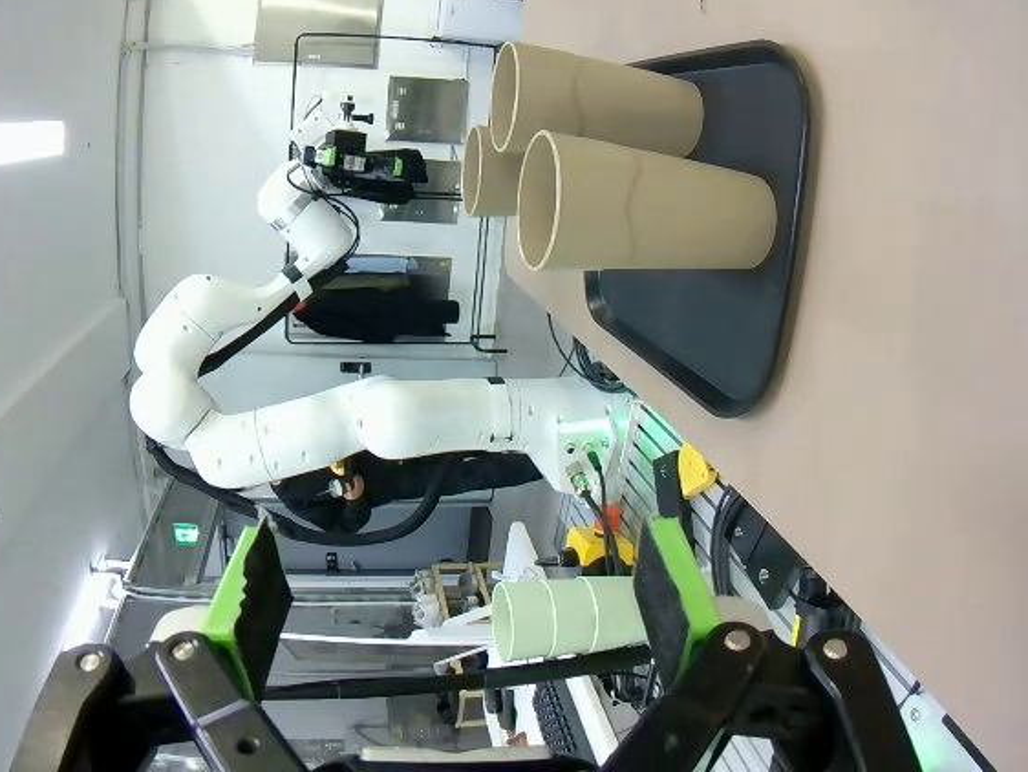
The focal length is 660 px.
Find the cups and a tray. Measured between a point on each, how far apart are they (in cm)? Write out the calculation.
Cups: at (644, 224), depth ≈ 37.4 cm
Tray: at (754, 335), depth ≈ 41.7 cm
Difference across the image ≈ 11.1 cm
Depth difference = 41.7 - 37.4 = 4.3 cm
Straight-line distance = √(difference across the image² + depth difference²) = √(11.1² + 4.3²) = 11.9 cm
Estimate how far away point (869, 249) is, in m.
0.31
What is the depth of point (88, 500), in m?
3.36
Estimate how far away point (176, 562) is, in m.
3.98
